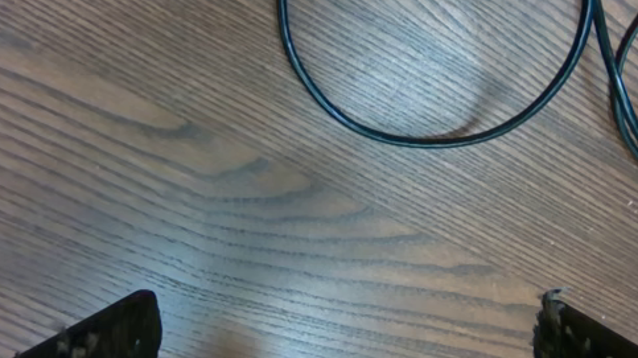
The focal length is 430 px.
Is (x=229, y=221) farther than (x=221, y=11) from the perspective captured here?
Yes

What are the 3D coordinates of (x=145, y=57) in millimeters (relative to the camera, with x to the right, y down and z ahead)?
(-81, -57, 207)

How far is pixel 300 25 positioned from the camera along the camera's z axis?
206 mm

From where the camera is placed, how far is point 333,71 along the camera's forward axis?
21.1 centimetres

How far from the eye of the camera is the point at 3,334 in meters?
0.238

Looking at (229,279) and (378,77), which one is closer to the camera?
(378,77)

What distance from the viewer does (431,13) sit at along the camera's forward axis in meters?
0.206

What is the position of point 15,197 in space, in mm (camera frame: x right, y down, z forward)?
(-148, 9, 221)

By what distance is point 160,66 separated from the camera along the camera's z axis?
0.684ft

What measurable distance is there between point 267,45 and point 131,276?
13.8 cm

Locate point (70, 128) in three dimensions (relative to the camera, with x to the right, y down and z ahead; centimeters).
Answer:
(-11.8, -2.4, 21.4)

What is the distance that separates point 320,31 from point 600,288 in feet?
0.725

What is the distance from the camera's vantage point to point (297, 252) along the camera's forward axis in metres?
0.233

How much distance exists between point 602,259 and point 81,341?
26.6 cm

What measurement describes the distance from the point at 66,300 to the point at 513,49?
266 mm

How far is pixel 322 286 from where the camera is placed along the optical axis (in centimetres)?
23.8

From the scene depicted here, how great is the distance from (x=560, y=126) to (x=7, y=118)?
0.277 m

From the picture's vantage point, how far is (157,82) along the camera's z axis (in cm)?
21.0

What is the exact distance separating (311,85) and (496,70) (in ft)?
0.314

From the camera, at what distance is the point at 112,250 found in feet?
0.752

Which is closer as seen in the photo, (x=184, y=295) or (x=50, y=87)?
(x=50, y=87)
